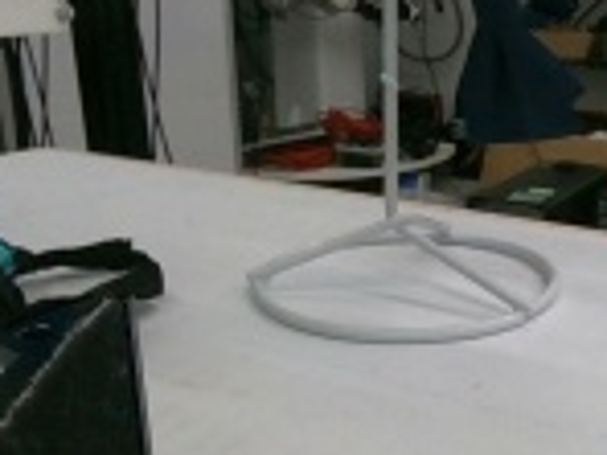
(1) What's the camera depth reading for the spot at pixel x=285, y=219 (cm)?
Solution: 51.9
(2) What's the camera depth reading for the spot at pixel x=190, y=407 (cm)?
Solution: 29.7
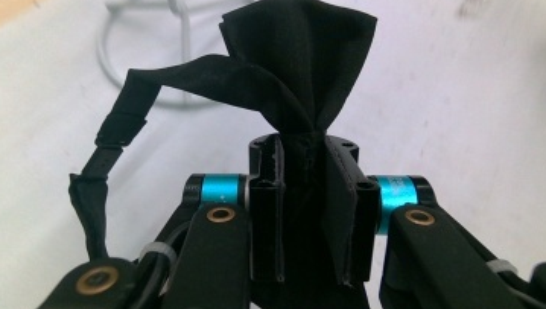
(3) What's the camera depth reading for the spot at pixel x=382, y=67 (cm)?
Solution: 26.6
(4) What's the camera depth reading for the spot at pixel x=116, y=64 (cm)?
Solution: 23.9
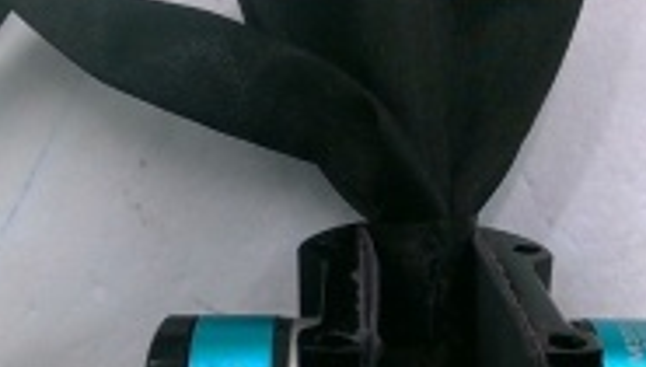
(5) What's the camera depth reading for the spot at pixel x=637, y=47 (cm)?
Solution: 11.3
(6) What's the camera depth reading for the spot at pixel x=235, y=295 (cm)?
Solution: 11.6
